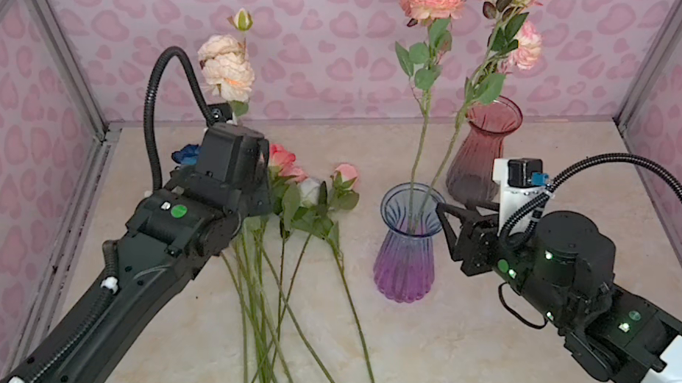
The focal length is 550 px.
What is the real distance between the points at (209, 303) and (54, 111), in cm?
51.7
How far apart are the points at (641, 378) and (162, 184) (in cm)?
50.4
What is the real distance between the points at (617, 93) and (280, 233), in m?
0.801
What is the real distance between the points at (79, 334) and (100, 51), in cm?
81.5
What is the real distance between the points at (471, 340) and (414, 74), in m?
0.457
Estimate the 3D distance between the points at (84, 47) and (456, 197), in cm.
80.1
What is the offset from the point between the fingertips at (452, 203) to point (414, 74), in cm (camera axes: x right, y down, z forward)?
-4.3, -17.8, 4.1
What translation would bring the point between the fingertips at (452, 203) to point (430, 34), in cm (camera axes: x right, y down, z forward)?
-2.4, -23.1, 3.1
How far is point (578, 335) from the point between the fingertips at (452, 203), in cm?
23.7
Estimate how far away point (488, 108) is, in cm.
99.7
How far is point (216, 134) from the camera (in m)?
0.569
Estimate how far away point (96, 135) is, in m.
1.266
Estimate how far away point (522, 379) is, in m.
0.872
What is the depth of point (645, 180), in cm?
118.0
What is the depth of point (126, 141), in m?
1.216
